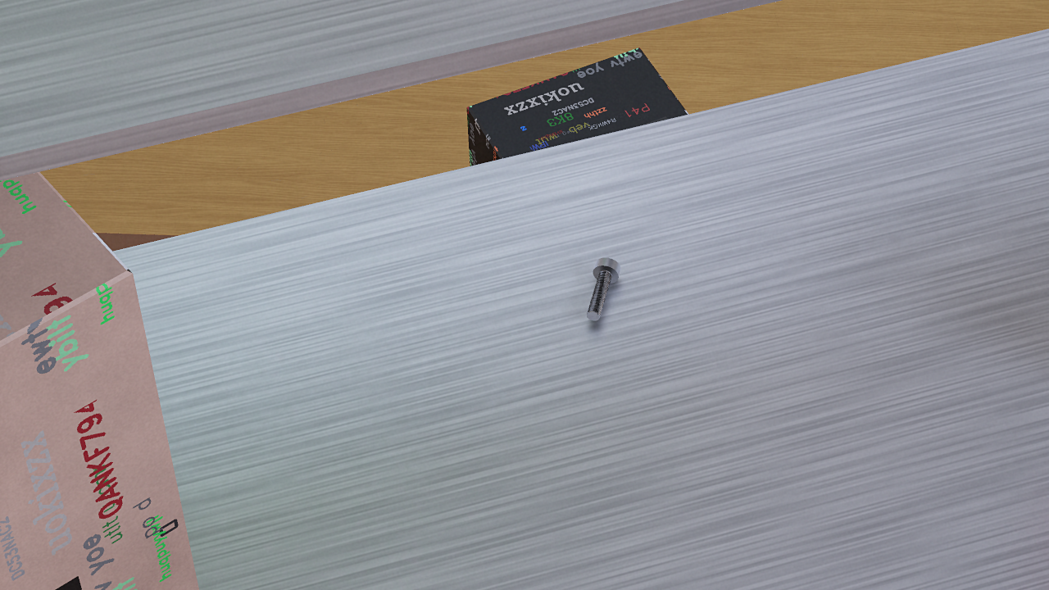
| the bolt at pixel 604,278–the point at 106,95 distance (inches) | 11.9 |
| closest between the point at 106,95 and the point at 923,141 | point at 106,95 |
| dist the point at 102,257 to the point at 806,17 (inches) | 76.7 |
